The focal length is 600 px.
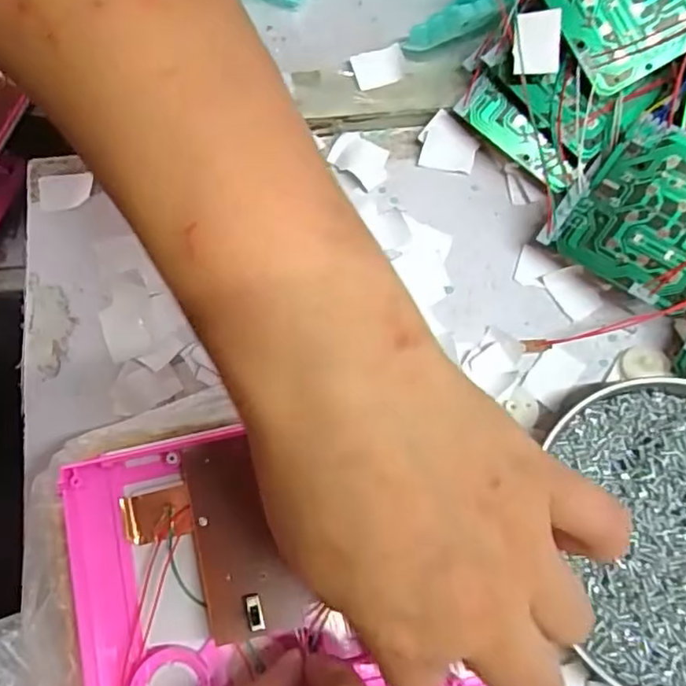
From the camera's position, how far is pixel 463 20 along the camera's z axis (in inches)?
12.31

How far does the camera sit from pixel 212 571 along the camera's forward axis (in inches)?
9.40

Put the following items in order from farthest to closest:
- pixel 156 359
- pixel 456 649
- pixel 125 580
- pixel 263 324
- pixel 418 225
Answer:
pixel 418 225 → pixel 156 359 → pixel 125 580 → pixel 456 649 → pixel 263 324

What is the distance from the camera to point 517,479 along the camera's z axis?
0.610 ft

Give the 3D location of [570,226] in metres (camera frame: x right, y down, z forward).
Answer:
(0.111, -0.058, 0.312)

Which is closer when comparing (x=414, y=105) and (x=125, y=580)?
(x=125, y=580)

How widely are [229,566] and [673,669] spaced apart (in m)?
0.19

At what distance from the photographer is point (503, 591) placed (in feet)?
0.58

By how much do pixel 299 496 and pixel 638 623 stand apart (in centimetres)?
19.1

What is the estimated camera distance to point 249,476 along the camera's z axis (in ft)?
0.81

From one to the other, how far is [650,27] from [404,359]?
236mm

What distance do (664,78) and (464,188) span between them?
0.329 ft

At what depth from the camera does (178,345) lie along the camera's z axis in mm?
297

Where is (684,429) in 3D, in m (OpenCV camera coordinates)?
(0.158, 0.040, 0.303)

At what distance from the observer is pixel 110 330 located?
0.974ft

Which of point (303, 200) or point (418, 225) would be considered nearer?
point (303, 200)

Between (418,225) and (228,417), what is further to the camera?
(418,225)

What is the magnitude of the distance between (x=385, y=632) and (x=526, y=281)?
0.691 feet

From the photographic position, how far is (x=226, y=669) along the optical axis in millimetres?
237

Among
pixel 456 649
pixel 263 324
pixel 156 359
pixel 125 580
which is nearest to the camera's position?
pixel 263 324

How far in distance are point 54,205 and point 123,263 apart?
5.6 cm

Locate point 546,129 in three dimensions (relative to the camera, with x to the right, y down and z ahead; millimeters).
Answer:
(103, -110, 320)

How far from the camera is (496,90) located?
32.2 centimetres
